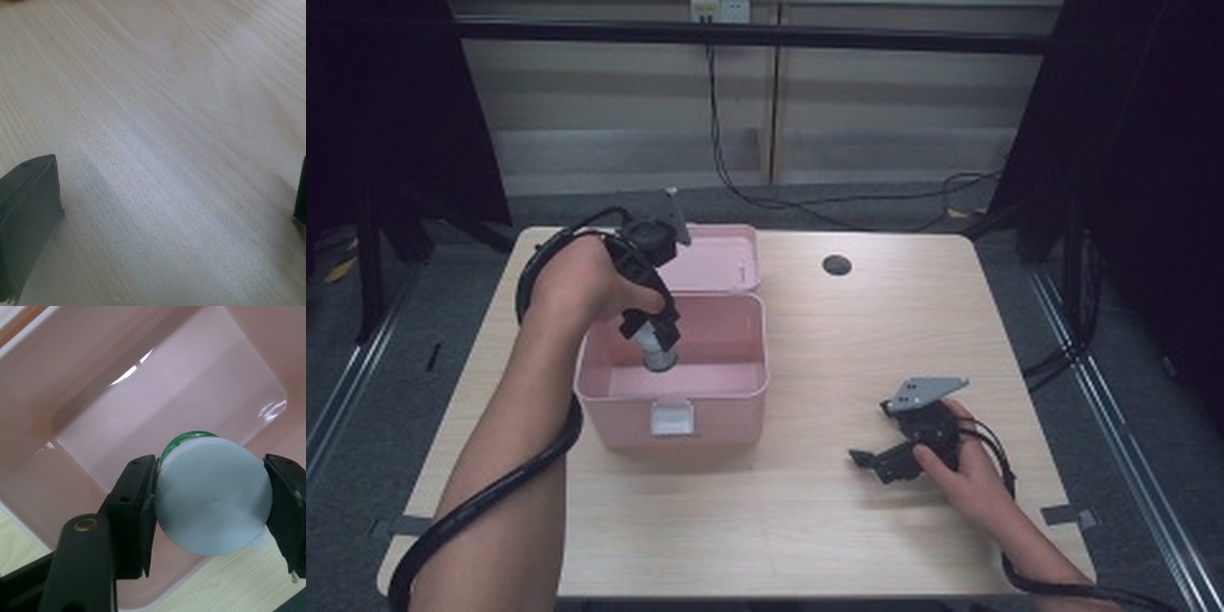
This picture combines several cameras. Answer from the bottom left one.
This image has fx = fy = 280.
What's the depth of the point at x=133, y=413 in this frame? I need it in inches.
10.8 inches
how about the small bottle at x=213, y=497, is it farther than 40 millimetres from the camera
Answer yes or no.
Yes
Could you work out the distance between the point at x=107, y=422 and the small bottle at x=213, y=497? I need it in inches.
7.9 inches
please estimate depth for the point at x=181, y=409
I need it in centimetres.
27.2 centimetres
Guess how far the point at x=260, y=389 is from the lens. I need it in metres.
0.266 metres
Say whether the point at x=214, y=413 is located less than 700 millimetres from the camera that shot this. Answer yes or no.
Yes
